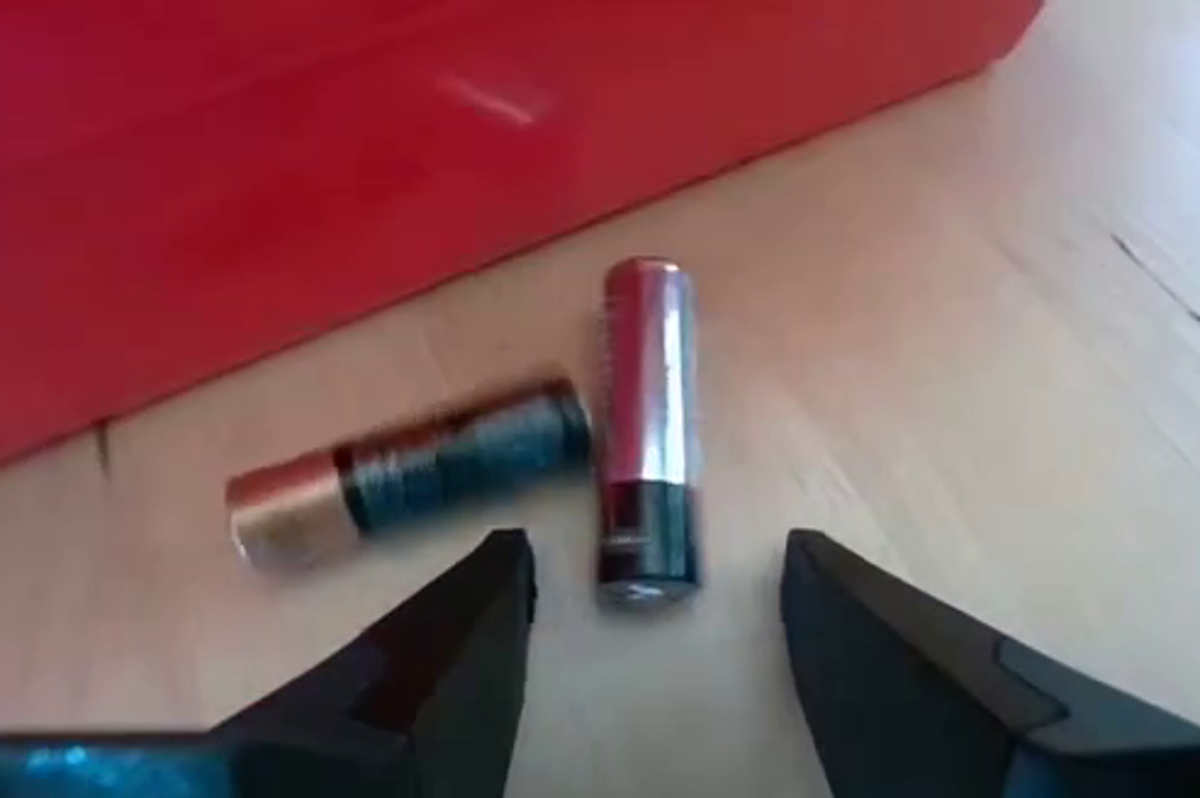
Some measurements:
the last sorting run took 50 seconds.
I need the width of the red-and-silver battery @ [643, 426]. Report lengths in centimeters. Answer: 1.3
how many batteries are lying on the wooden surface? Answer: two batteries
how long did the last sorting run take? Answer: it took 50 seconds.
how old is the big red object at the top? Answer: can't tell from a photo
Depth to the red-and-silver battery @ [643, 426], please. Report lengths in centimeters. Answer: 10.3
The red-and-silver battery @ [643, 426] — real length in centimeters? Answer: 4.9
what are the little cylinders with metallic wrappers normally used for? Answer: powering small devices
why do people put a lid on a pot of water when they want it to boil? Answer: the lid keeps the heat in so the water boils faster.
